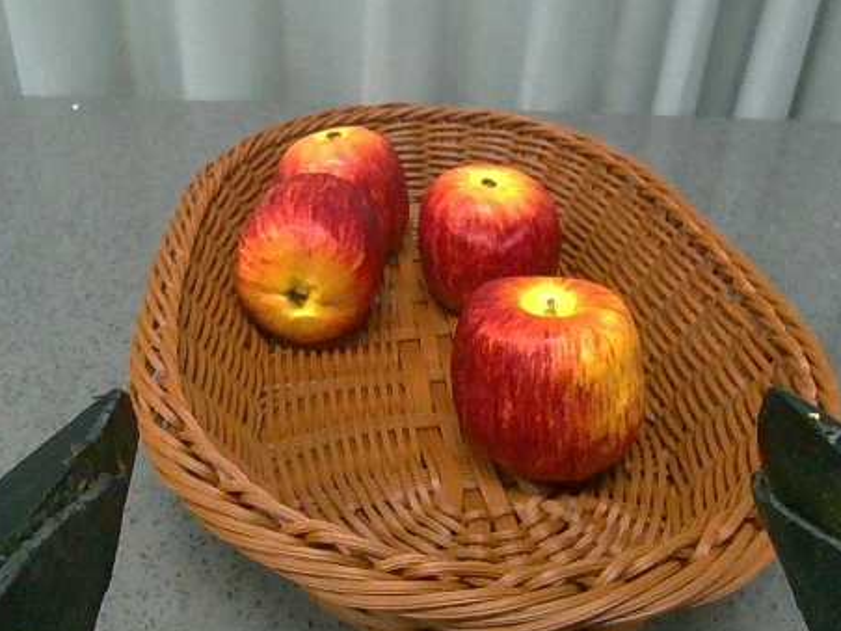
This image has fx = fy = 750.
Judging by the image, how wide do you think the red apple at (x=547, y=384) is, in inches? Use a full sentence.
The physical width of the red apple at (x=547, y=384) comes out to 2.6 inches.

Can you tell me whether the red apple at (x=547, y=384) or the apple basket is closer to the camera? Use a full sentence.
Looking at the red apple at (x=547, y=384) and the apple basket, what sits nearer the lens is the red apple.

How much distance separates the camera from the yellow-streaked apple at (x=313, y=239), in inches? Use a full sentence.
In this image, the depth of the yellow-streaked apple at (x=313, y=239) is roughly 12.1 inches.

